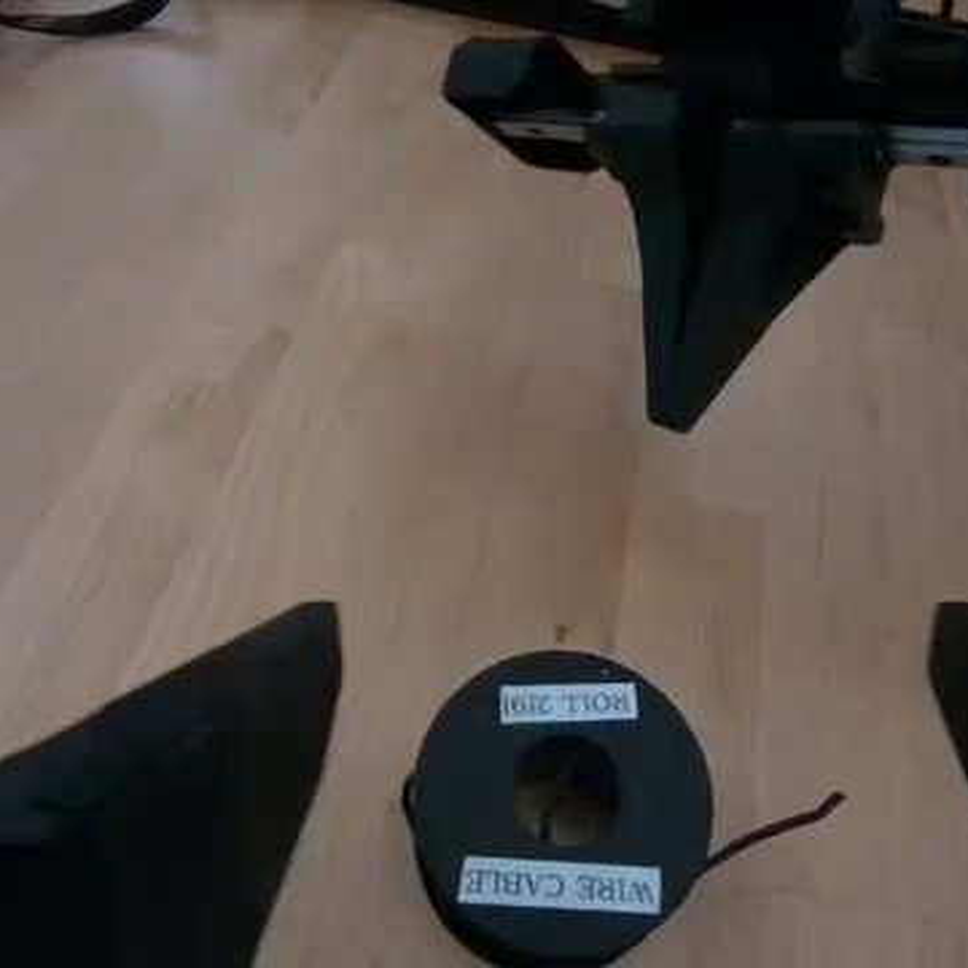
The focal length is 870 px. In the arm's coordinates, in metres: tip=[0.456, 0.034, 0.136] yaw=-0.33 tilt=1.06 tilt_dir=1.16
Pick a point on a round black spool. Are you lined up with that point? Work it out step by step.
Round black spool: at (649, 829)
Where the gripper would land if lowered vertically: (550, 883)
Gap right in the picture ≈ 0.022 m
Gap up in the picture ≈ 0.012 m
Picture right, in the arm's axes = (cos(yaw), sin(yaw)) = (cos(-0.33), sin(-0.33)) = (0.946, -0.324)
Picture up, in the arm's axes = (-sin(yaw), cos(yaw)) = (0.324, 0.946)
Move = gap right × picture right + gap up × picture up = 0.022 × (0.946, -0.324) + 0.012 × (0.324, 0.946) = (0.025, 0.004) m
New position = tip + move = (0.456, 0.034) + (0.025, 0.004) = (0.481, 0.038) m
Length of the move = √(0.025² + 0.004²) = 0.025 m
Lined up (within 0.02 m)? 0.025 ≥ 0.02, so no
